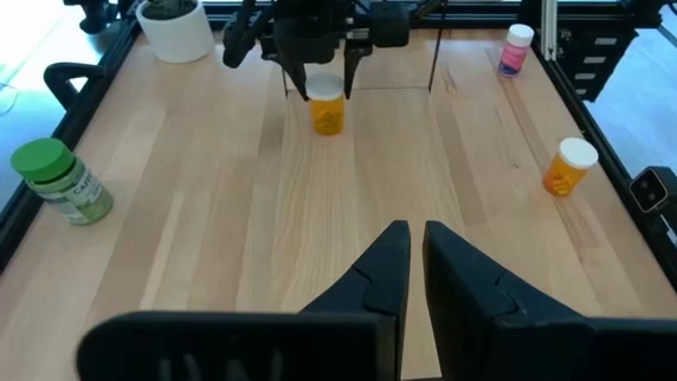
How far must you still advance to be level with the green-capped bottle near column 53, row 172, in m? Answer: 0.255 metres
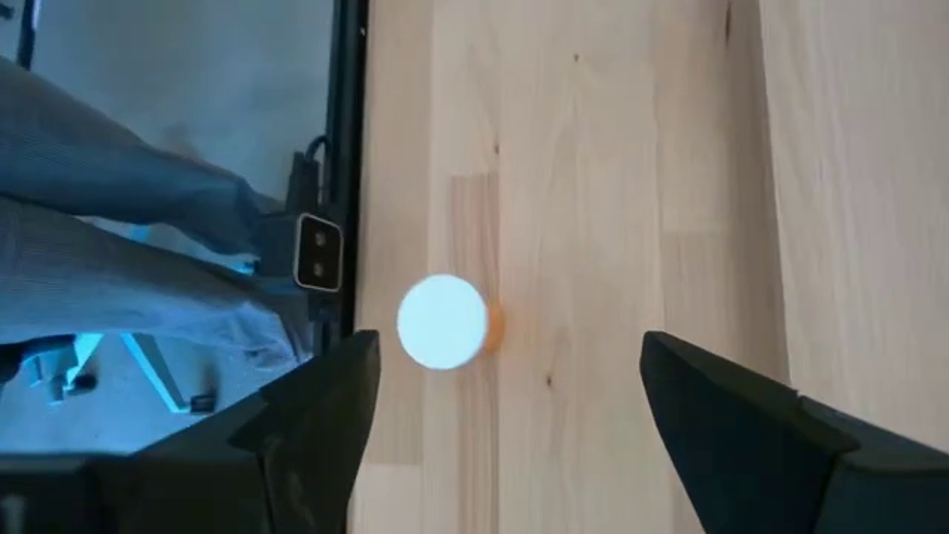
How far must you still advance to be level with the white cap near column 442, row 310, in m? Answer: 0.117 metres
